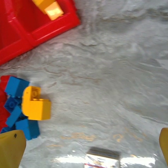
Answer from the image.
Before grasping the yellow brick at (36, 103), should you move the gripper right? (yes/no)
No
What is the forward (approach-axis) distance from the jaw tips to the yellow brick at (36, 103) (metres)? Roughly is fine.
0.17
